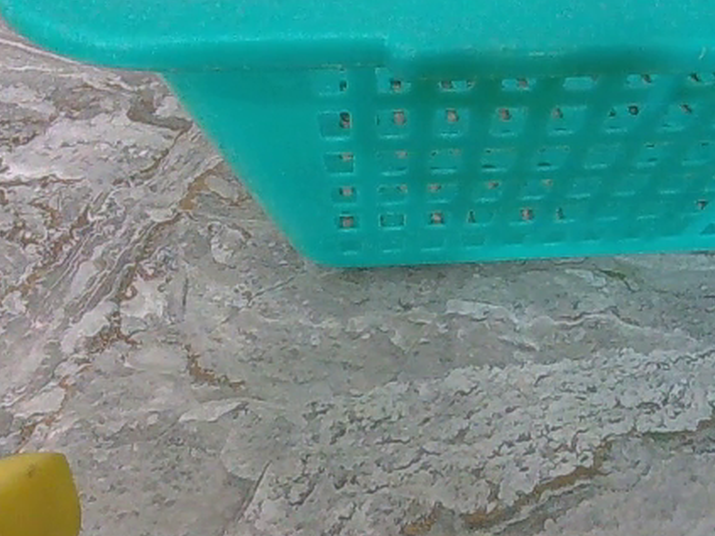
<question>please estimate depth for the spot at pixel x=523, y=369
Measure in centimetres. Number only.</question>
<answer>17</answer>
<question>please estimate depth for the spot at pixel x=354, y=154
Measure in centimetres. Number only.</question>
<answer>12</answer>
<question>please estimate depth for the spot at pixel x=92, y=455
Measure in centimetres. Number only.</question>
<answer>16</answer>
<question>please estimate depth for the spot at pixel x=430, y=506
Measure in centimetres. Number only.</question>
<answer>15</answer>
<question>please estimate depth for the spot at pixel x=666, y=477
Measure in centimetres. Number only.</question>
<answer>15</answer>
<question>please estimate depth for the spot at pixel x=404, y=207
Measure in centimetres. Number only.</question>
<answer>15</answer>
